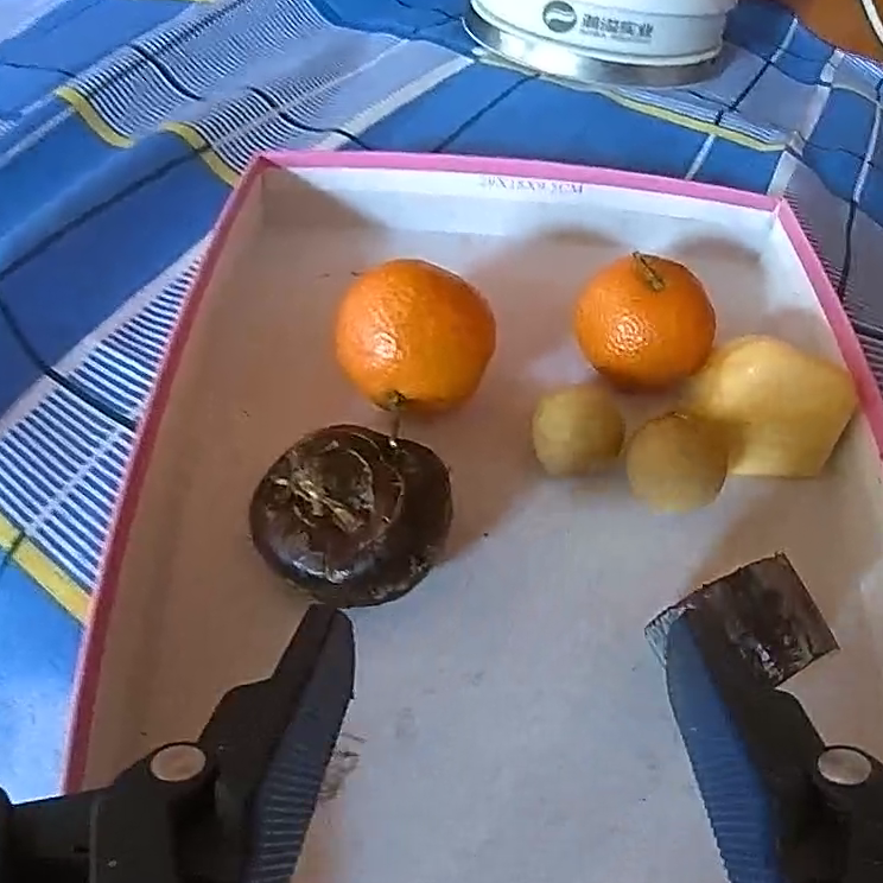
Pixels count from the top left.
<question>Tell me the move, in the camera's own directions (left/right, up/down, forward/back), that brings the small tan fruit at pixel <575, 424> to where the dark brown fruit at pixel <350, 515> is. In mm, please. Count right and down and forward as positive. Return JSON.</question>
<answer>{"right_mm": -50, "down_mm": 20, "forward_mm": -29}</answer>
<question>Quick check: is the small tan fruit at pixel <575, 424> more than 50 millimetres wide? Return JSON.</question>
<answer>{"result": false}</answer>
